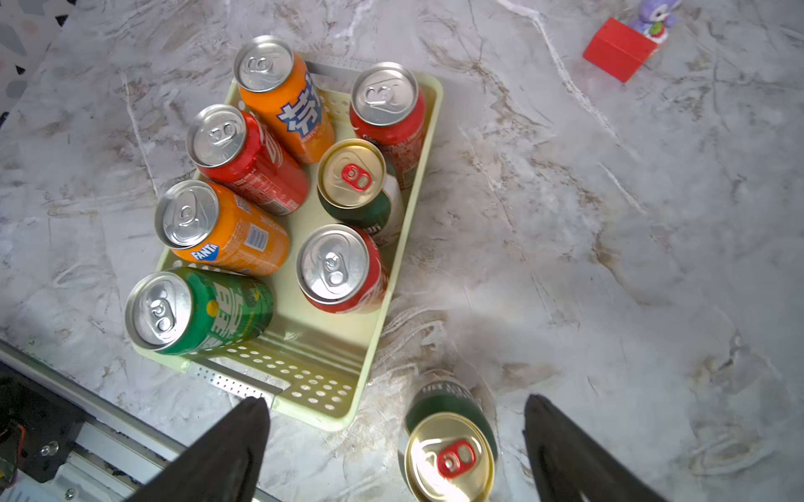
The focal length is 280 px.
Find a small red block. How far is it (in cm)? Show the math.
Location: (618, 49)
Edges: (595, 35), (642, 64)
Size in the image = √((642 − 595)² + (64 − 35)²) = 55 px
Physical size ≈ 5.7 cm
Depth = focal length × physical size ÷ size in the image = 280 × 5.7 ÷ 55 = 29.0 cm
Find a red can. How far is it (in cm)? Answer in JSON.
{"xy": [238, 155], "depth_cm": 23.0}
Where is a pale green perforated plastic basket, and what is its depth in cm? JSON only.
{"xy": [305, 364], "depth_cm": 30.0}
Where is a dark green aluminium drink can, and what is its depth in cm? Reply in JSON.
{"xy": [194, 311], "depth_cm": 21.0}
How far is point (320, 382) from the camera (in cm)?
26.8
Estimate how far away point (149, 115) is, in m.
0.39
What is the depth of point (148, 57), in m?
0.41
